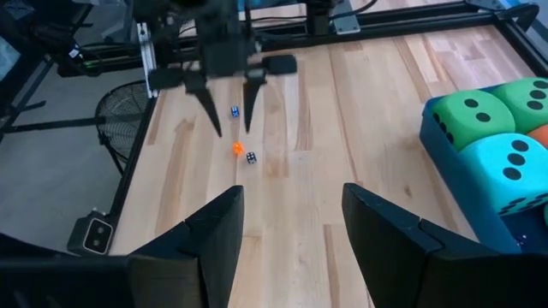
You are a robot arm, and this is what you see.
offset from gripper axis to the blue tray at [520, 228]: 30 centimetres to the right / 16 centimetres down
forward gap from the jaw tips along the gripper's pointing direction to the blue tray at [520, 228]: 20 centimetres
